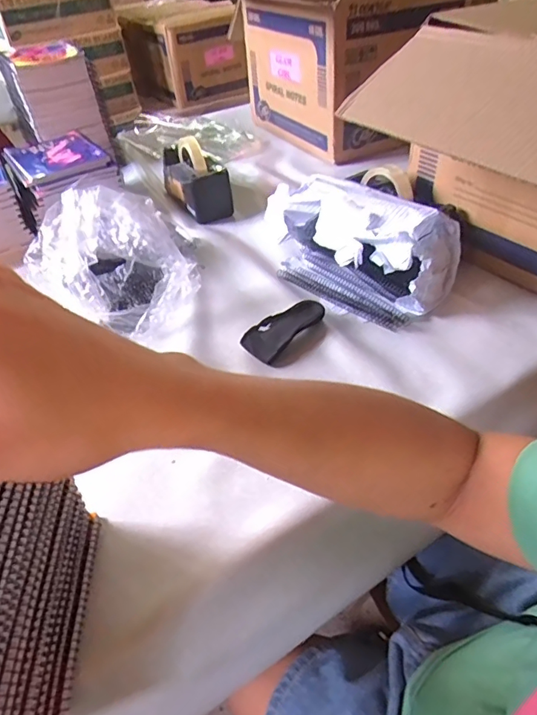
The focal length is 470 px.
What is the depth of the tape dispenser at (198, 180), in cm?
93.7
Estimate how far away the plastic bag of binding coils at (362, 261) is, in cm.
70.1
